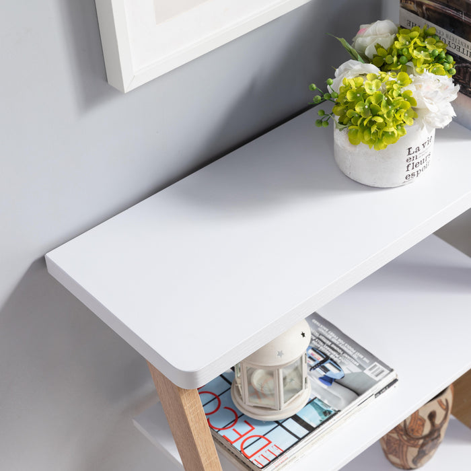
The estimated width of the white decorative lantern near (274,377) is 0.10 metres.
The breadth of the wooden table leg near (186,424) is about 0.05 metres.
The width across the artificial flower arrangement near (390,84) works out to 0.18 metres.
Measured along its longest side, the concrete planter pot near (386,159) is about 0.12 metres.
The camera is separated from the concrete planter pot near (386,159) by 1.37 metres.
